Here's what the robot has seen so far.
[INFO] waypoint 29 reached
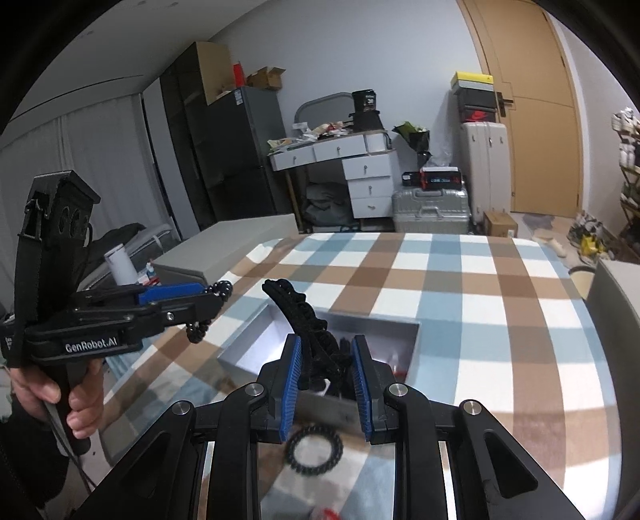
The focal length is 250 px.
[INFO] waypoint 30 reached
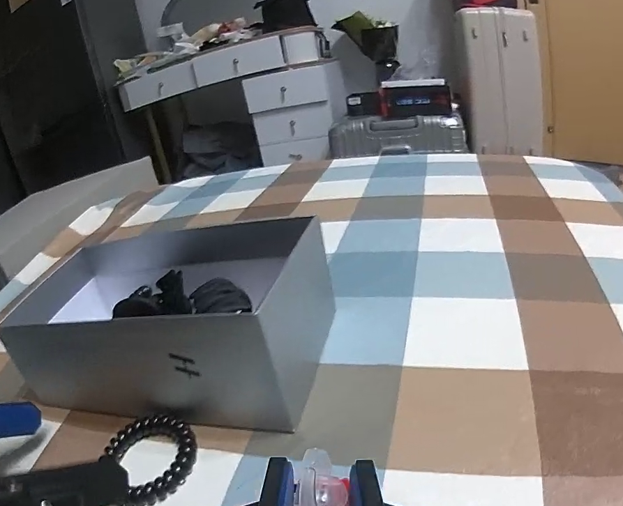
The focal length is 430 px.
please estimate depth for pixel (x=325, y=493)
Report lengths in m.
0.10 m
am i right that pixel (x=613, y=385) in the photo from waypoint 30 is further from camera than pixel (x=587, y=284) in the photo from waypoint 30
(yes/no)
no
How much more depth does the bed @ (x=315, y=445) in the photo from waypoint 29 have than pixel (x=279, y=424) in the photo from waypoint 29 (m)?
0.12 m
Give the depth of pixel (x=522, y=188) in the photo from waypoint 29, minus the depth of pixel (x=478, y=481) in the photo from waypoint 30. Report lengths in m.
1.33 m
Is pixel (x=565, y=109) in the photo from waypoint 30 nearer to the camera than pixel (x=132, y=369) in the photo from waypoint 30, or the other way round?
pixel (x=132, y=369) in the photo from waypoint 30
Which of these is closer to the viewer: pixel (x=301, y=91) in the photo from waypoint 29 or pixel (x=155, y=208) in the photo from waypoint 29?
pixel (x=301, y=91) in the photo from waypoint 29
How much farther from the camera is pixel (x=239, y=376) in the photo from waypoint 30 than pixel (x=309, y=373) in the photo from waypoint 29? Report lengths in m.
0.04 m
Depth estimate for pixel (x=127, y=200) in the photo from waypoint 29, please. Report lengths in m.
2.31 m
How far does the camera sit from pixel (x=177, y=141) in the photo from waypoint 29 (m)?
2.12 m
